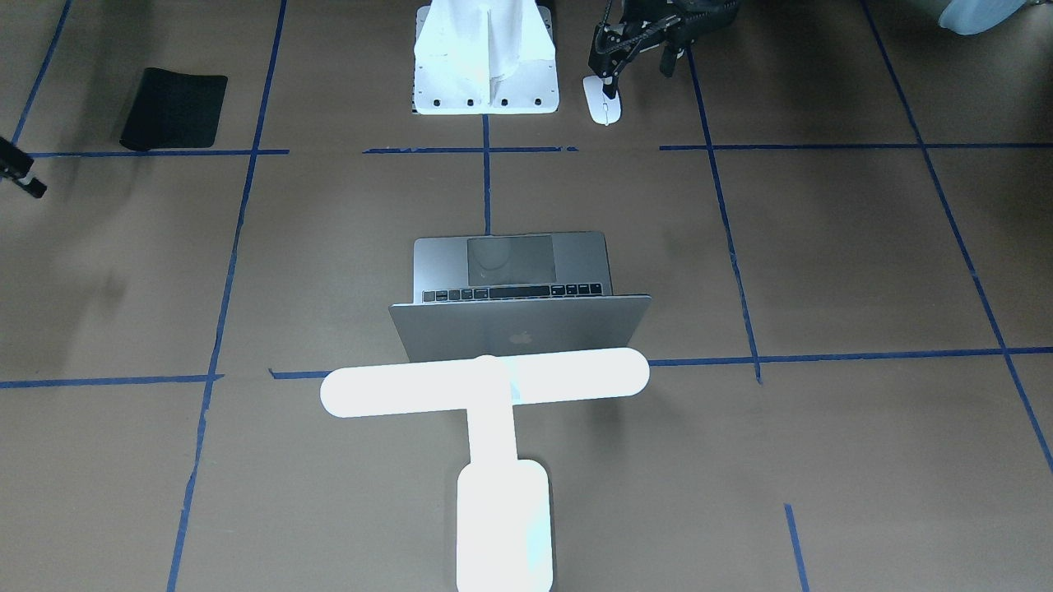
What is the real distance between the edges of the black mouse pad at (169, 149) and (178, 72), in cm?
16.2
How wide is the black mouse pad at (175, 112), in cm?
13.8
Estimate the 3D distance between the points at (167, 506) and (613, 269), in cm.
70.7
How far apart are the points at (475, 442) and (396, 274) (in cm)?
50.4
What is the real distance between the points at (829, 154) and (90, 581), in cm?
128.6
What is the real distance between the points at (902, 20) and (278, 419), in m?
1.42
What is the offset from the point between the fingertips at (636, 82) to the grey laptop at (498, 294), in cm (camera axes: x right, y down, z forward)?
-19.2, 28.5, 11.0
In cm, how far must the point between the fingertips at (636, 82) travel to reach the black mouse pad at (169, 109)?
81.4
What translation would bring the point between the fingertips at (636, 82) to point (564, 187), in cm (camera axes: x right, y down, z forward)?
-8.3, 10.1, 20.6
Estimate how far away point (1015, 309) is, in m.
0.92
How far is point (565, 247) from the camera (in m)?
0.91
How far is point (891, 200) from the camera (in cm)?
99.8
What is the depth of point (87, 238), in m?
0.89
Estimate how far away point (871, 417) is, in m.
0.83
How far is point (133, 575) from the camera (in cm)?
70.5
